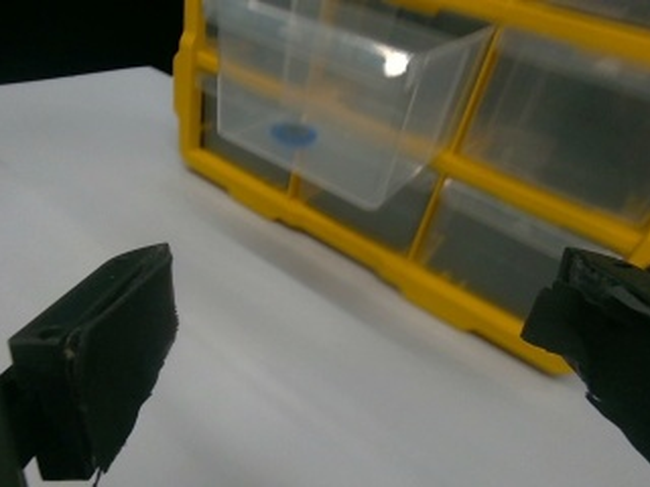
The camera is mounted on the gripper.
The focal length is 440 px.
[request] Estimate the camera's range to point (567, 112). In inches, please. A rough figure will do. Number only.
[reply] 10
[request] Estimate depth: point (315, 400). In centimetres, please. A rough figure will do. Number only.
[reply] 26
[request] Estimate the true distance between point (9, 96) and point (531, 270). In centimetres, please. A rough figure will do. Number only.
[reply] 58
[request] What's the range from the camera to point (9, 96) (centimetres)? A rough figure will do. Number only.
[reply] 51
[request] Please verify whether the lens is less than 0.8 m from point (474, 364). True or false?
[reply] true
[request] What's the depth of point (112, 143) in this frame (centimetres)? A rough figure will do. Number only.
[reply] 47
